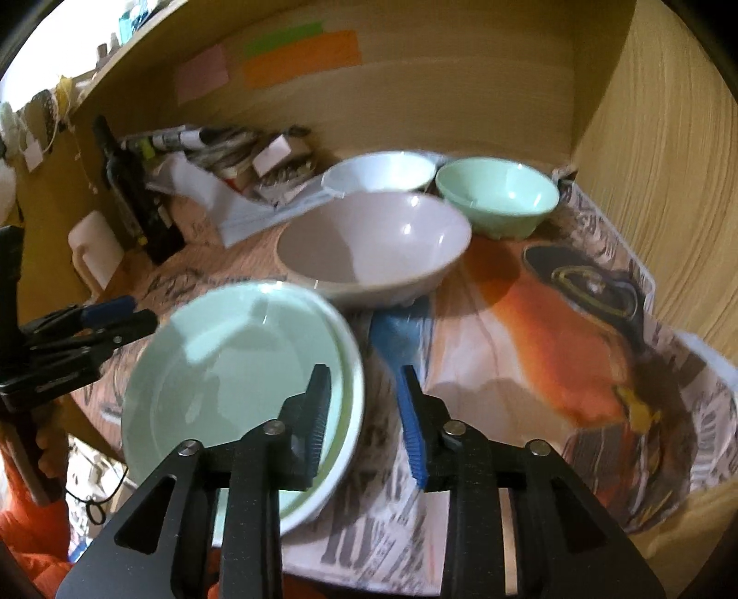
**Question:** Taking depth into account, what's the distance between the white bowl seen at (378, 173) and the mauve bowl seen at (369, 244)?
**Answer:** approximately 16.1 cm

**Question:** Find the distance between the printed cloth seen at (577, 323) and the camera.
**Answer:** approximately 17.4 cm

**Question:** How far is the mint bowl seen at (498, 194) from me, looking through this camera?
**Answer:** approximately 31.8 cm

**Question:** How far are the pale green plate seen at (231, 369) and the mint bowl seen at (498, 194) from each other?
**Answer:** approximately 35.9 cm

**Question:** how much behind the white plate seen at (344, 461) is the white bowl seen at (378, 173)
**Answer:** approximately 25.3 cm

